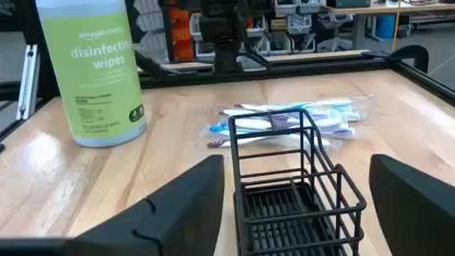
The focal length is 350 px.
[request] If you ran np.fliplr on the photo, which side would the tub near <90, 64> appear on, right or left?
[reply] Right.
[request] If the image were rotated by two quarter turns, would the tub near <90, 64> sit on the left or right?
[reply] Right.
